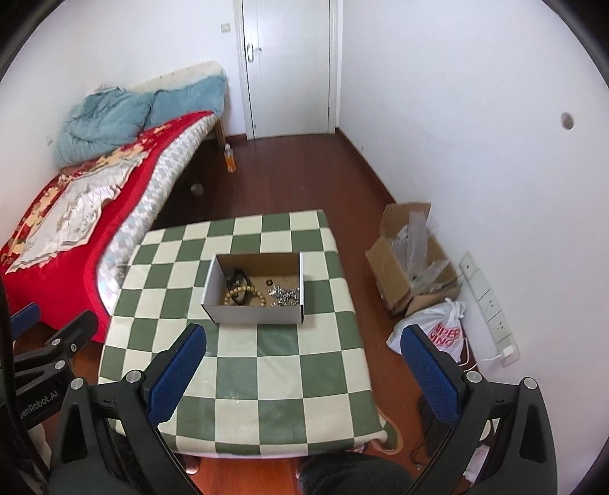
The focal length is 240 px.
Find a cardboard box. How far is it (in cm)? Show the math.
Pixel: (280, 267)
Opposite edges: (251, 253), (253, 324)
Apparent size = √((253 − 251)² + (324 − 253)²) = 71 px
Actual size ≈ 14.2 cm
Depth = focal length × actual size / apparent size = 240 × 14.2 / 71 = 48.0 cm
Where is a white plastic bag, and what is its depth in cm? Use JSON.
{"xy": [440, 320], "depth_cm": 68.3}
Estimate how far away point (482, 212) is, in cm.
63.1
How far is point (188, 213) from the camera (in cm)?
140.9
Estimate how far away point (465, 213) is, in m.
0.722
